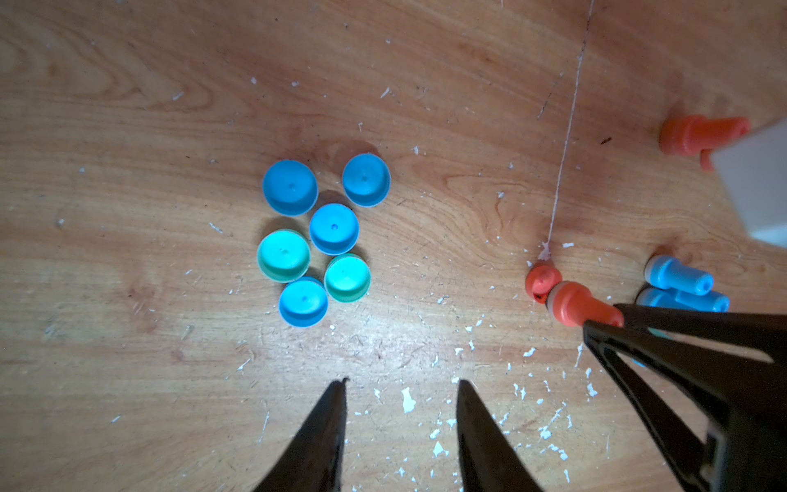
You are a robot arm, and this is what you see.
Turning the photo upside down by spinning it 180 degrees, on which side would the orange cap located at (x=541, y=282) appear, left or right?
Left
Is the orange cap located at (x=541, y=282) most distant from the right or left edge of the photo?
Left
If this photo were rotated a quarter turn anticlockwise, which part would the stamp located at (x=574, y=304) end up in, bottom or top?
Top
